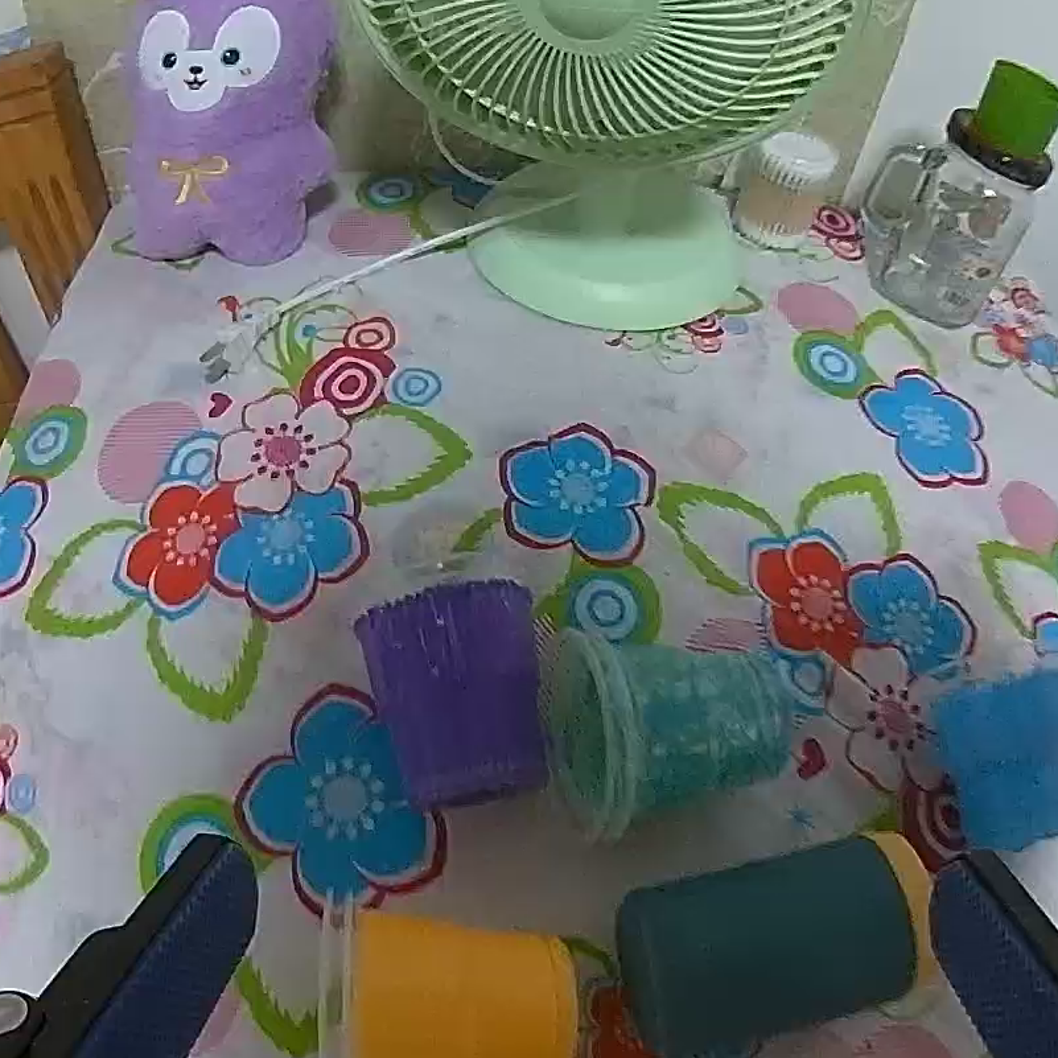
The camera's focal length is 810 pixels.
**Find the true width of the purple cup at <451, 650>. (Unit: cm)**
5.9 cm

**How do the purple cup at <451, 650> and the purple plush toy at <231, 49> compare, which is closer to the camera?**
The purple cup

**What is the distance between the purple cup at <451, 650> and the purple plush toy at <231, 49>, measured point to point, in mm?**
362 mm

